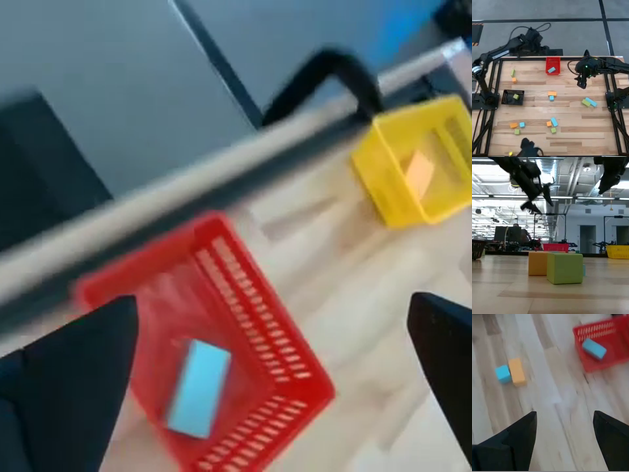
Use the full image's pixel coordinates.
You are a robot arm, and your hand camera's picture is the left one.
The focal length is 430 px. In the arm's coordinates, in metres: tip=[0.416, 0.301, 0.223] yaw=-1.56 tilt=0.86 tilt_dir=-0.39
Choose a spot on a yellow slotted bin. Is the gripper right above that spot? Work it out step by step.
Yellow slotted bin: at (429, 166)
Spot straight below the gripper: (121, 388)
Gap right in the picture ≈ 0.294 m
Gap up in the picture ≈ 0.230 m
Picture right, in the arm's axes = (cos(yaw), sin(yaw)) = (cos(-1.56), sin(-1.56)) = (0.011, -1.000)
Picture up, in the arm's axes = (-sin(yaw), cos(yaw)) = (1.000, 0.011)
Move = gap right × picture right + gap up × picture up = 0.294 × (0.011, -1.000) + 0.230 × (1.000, 0.011) = (0.233, -0.291) m
Target = tip + move = (0.416, 0.301) + (0.233, -0.291) = (0.649, 0.010) m
Length of the move = √(0.233² + (-0.291)²) = 0.373 m
Lined up (within 0.02 m)? 0.373 ≥ 0.02, so no
